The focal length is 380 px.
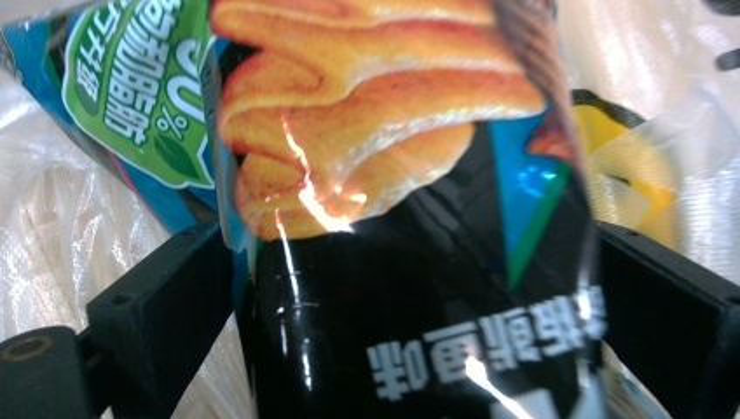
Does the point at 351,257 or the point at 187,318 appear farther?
the point at 187,318

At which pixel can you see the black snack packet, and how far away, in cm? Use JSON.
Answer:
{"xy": [419, 288], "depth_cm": 4.2}

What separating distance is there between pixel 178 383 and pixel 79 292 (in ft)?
0.28

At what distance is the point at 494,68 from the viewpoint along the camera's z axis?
0.06m

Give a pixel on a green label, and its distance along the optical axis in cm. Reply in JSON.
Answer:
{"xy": [140, 86], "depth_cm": 7.3}

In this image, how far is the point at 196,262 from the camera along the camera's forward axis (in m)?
0.07

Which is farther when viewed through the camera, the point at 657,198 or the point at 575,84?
the point at 575,84

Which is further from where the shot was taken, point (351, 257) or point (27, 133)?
point (27, 133)

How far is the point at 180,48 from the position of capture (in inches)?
2.61

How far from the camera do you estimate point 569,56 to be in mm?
155

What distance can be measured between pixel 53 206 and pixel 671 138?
0.21 metres

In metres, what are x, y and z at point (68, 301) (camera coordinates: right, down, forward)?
(-0.101, 0.031, 0.127)

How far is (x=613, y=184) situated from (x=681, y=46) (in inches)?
2.08

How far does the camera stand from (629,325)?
7.5 centimetres

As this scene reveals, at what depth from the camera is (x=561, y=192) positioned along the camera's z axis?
0.06 metres

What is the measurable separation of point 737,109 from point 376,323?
0.15 meters

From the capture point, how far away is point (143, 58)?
6.9 centimetres

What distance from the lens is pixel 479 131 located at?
0.182 feet

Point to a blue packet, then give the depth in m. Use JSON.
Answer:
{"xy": [53, 53], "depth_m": 0.078}

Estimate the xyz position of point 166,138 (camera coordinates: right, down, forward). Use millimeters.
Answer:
(-43, -15, 80)
